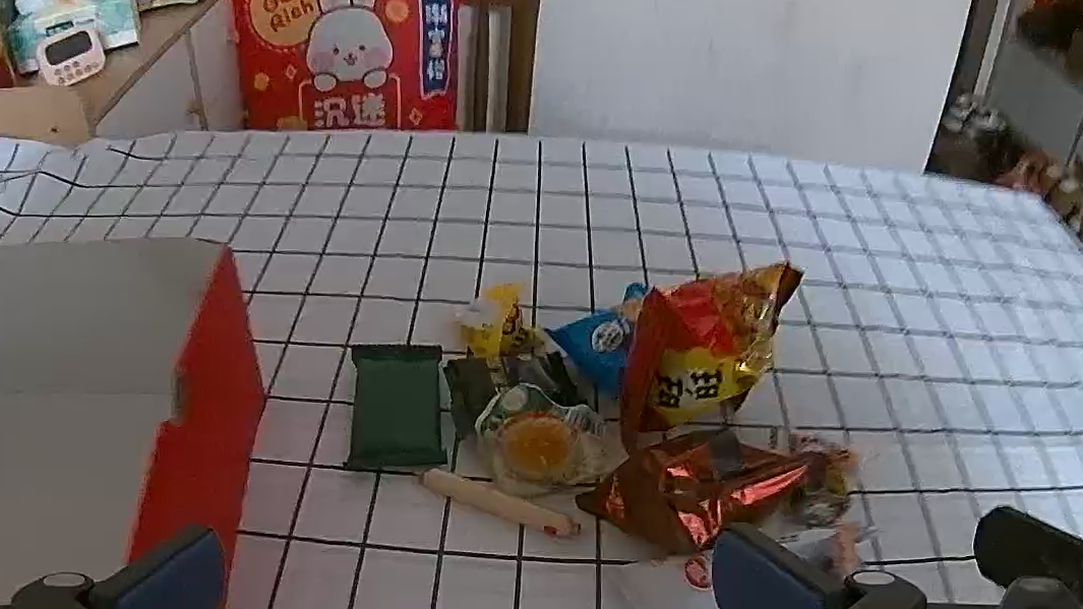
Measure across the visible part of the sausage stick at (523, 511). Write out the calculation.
Actual span: about 8.6 cm
Endpoints: (420, 474), (581, 532)
Apparent span = sqrt((581 - 420)^2 + (532 - 474)^2) = 171 px
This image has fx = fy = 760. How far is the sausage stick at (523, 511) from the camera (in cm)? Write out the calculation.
Distance from the camera = focal length * actual span / apparent span = 760 * 8.6 / 171 = 38.2 cm
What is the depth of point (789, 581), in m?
0.102
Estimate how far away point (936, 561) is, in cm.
33.8
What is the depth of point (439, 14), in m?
1.063
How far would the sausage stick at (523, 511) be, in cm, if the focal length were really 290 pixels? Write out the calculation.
Distance from the camera = focal length * actual span / apparent span = 290 * 8.6 / 171 = 14.6 cm
